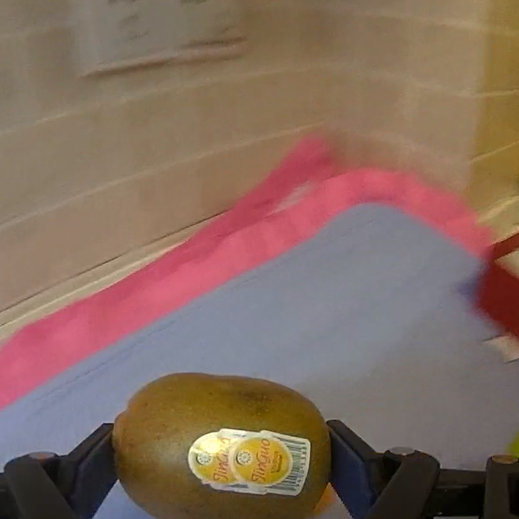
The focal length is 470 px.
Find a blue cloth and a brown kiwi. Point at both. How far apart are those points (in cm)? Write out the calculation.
Blue cloth: pixel (283, 331), depth ≈ 39.6 cm
Brown kiwi: pixel (219, 420), depth ≈ 11.7 cm
Gap in the image plane ≈ 5.4 cm
Depth gap = 39.6 − 11.7 = 27.9 cm
Total distance = √(gap in the image plane² + depth gap²) = √(5.4² + 27.9²) = 28.4 cm
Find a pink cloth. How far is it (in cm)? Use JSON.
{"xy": [92, 318], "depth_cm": 40.8}
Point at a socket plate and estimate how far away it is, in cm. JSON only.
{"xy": [156, 26], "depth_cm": 35.3}
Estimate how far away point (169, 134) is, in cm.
42.2
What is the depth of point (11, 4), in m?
0.27
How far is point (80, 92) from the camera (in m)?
0.34
